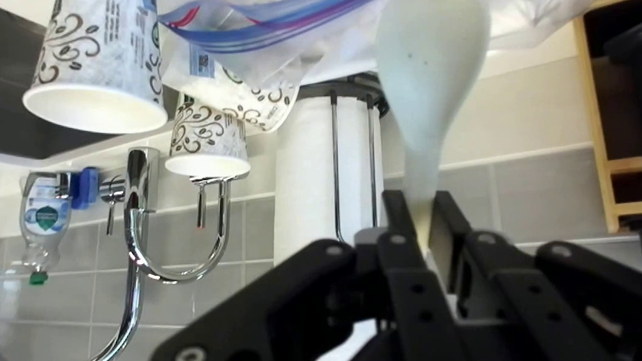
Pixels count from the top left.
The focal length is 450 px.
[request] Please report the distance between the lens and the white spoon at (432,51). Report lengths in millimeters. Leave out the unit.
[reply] 150
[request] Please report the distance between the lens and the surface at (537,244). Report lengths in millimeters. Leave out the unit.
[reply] 490
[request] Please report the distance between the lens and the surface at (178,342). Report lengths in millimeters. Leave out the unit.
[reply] 88
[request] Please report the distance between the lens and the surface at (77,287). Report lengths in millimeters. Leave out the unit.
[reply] 985
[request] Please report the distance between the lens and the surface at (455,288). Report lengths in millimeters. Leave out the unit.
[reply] 135
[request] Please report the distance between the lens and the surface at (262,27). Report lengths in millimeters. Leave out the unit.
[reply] 282
